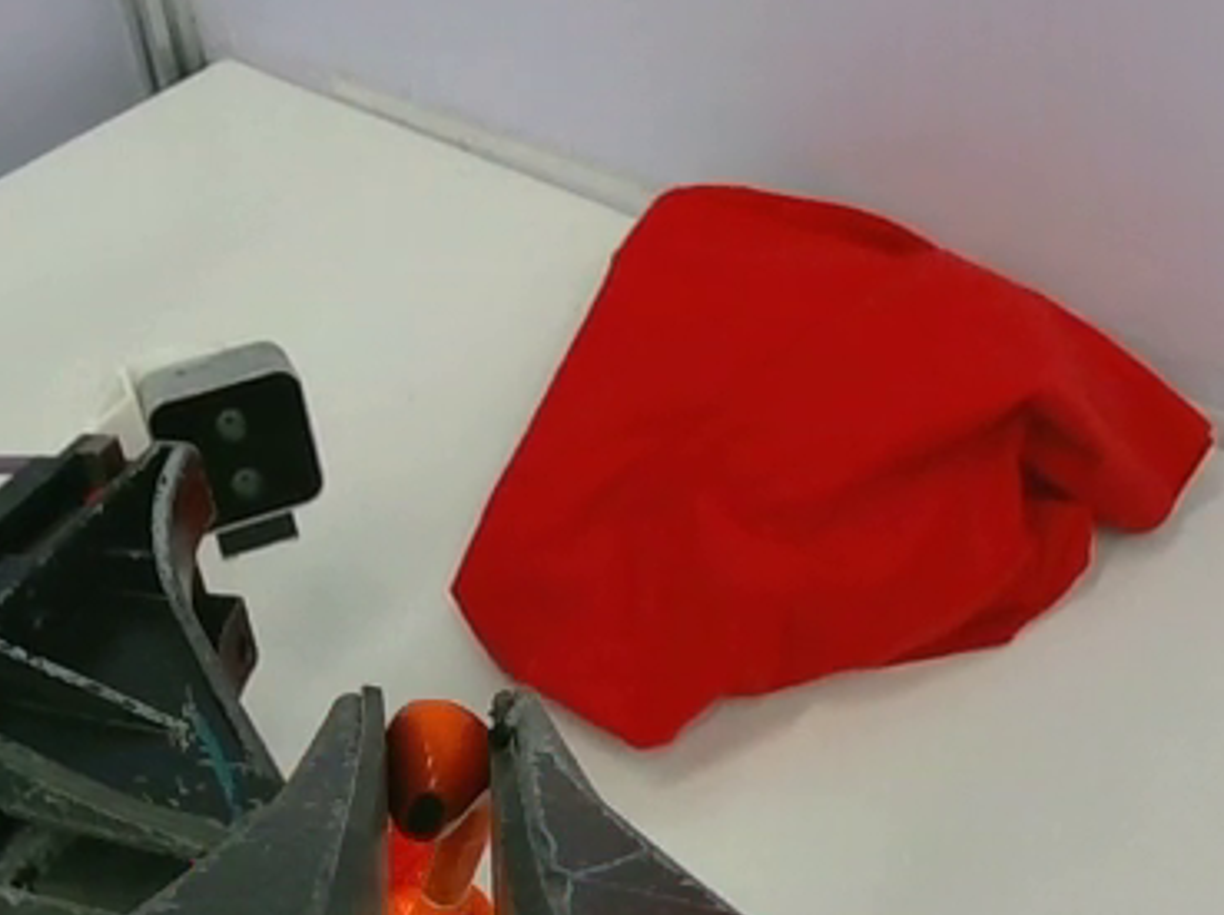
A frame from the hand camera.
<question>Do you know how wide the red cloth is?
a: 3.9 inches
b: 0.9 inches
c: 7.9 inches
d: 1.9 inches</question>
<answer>c</answer>
